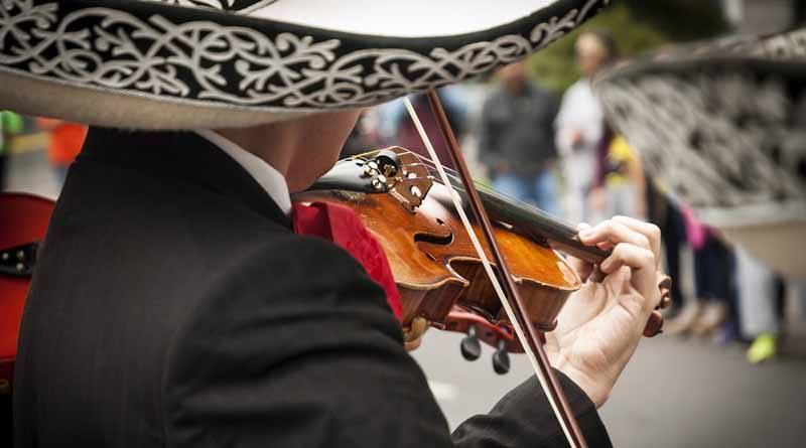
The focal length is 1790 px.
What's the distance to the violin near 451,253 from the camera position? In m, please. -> 1.73 metres.
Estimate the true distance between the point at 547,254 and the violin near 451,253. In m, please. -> 0.15 metres.
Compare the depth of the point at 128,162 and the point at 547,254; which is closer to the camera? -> The point at 128,162.
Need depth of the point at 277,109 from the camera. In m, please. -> 1.27 metres.
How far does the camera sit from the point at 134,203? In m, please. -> 1.34 metres.
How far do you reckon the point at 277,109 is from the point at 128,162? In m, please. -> 0.15 metres.
